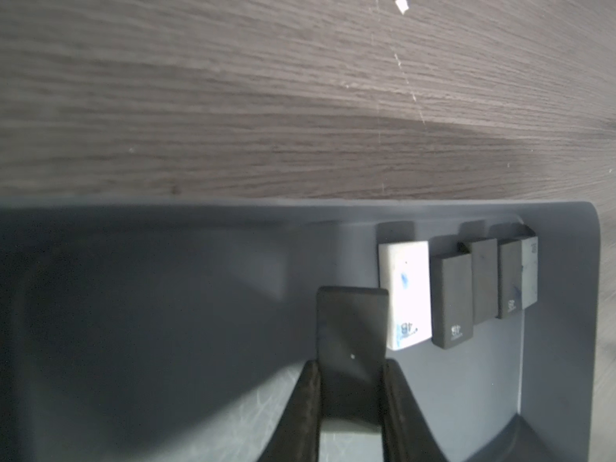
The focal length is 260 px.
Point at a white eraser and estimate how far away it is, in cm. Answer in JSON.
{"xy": [403, 258], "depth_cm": 11.8}
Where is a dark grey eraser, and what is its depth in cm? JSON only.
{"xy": [451, 278], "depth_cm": 13.9}
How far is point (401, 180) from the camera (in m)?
0.131
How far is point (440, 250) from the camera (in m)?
0.146
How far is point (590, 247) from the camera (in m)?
0.169
